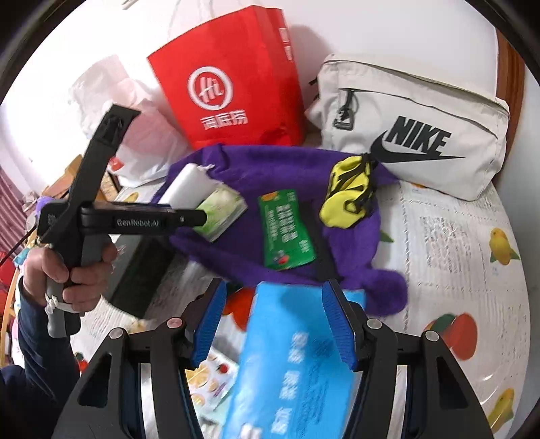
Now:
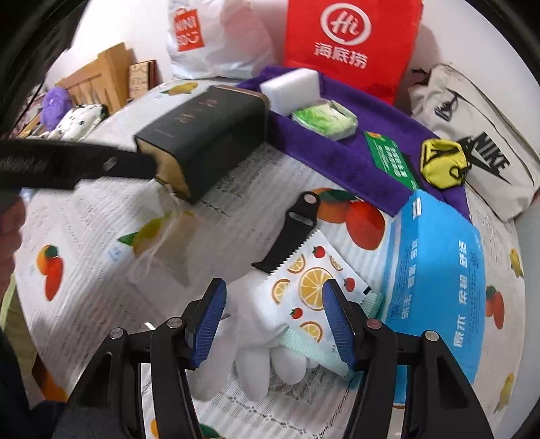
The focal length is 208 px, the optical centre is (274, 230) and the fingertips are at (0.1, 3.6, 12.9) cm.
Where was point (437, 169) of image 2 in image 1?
[332, 211]
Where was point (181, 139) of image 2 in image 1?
[111, 291]
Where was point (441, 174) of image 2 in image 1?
[338, 214]
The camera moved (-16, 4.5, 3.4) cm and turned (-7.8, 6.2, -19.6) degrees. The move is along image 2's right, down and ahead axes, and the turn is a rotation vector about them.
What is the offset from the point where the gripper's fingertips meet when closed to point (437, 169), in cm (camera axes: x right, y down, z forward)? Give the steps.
In image 1: (332, 211)
Lens distortion: too large to triangulate
Depth ≈ 19.8 cm
Right of the camera ≈ 20.9 cm
Down from the camera ≈ -7.8 cm
Offset = (right, down, depth) − fingertips = (20.9, -7.8, 19.8) − (0.1, 3.6, 12.9) = (20.8, -11.4, 6.9) cm
Between the fingers? no
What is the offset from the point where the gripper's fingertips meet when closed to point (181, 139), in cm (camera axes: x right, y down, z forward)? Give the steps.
In image 1: (111, 291)
Lens distortion: too large to triangulate
Depth ≈ 13.7 cm
Right of the camera ≈ -7.1 cm
Down from the camera ≈ -6.9 cm
Offset = (right, down, depth) − fingertips = (-7.1, -6.9, 13.7) − (0.1, 3.6, 12.9) = (-7.2, -10.5, 0.8) cm
Between the fingers? no
